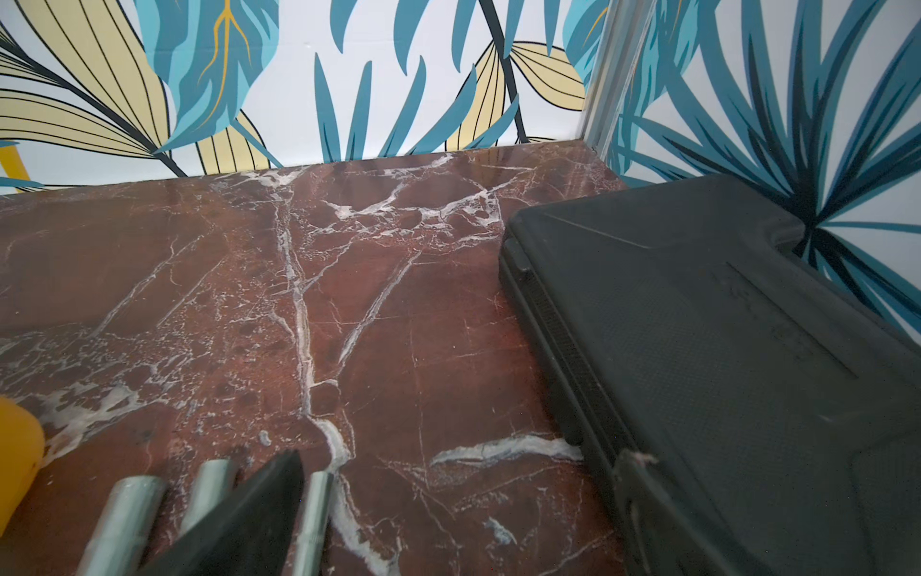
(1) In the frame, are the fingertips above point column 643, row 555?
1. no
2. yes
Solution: 2. yes
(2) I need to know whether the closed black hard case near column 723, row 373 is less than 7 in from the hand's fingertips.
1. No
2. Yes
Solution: 2. Yes
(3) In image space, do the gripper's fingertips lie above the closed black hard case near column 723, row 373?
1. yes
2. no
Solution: 2. no
